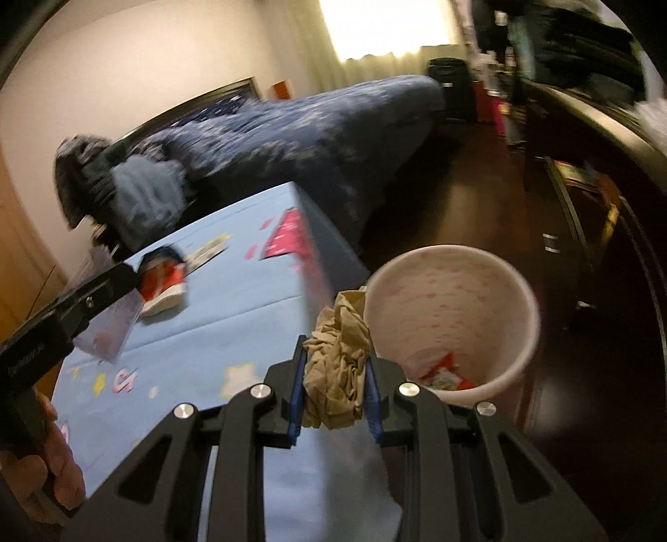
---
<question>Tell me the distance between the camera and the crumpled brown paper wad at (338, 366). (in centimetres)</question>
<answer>9.9 centimeters</answer>
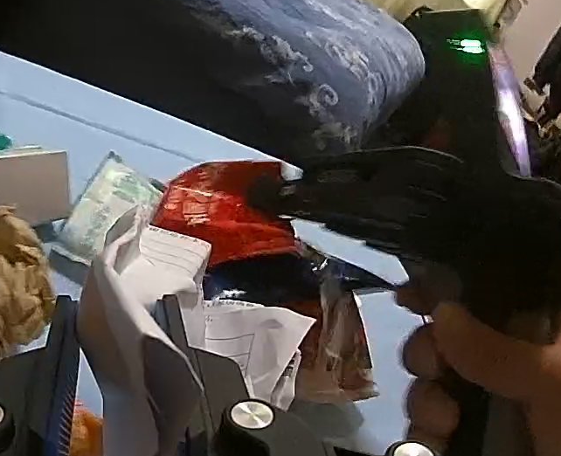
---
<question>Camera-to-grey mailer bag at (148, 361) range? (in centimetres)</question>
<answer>9.2 centimeters</answer>
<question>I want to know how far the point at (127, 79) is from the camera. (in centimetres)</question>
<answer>75.7 centimeters</answer>
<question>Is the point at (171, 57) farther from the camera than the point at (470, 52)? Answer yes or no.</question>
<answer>yes</answer>
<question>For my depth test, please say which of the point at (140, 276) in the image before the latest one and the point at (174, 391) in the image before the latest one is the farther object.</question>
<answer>the point at (140, 276) in the image before the latest one</answer>
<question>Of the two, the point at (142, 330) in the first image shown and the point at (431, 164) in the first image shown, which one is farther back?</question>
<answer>the point at (431, 164) in the first image shown</answer>
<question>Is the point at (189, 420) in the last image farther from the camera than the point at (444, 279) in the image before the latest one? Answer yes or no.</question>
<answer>no</answer>
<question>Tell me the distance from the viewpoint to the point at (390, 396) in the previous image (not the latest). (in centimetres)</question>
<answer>7.7 centimeters</answer>
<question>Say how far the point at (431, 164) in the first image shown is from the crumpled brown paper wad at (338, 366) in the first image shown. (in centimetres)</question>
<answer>174.4 centimeters</answer>
